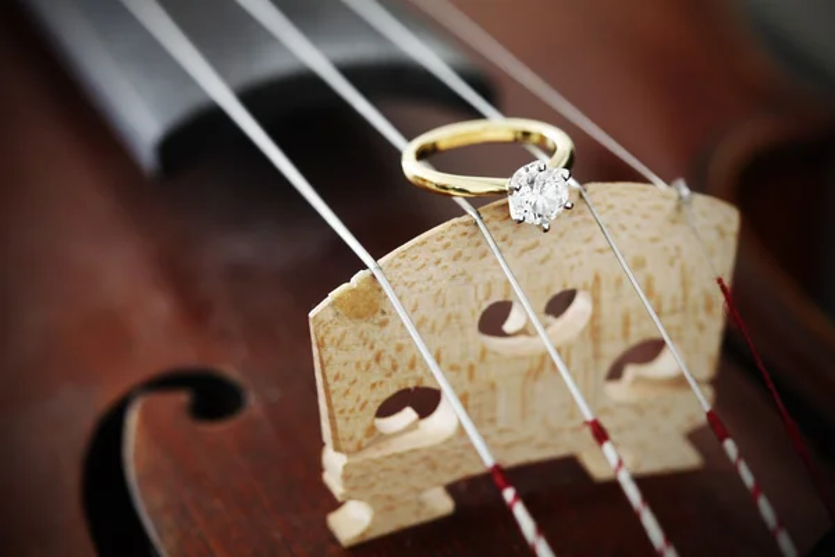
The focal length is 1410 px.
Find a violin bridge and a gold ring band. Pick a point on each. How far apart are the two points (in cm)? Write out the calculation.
Violin bridge: pixel (511, 359), depth ≈ 15.9 cm
Gold ring band: pixel (478, 138), depth ≈ 16.0 cm
Gap across the image ≈ 2.5 cm
Depth gap = 16.0 - 15.9 = 0.1 cm
Straight-line distance = √(gap across the image² + depth gap²) = √(2.5² + 0.1²) = 2.5 cm
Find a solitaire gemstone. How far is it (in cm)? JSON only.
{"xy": [537, 194], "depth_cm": 14.7}
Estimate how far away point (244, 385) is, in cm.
18.7
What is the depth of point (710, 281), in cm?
16.5
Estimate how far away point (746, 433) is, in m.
0.180
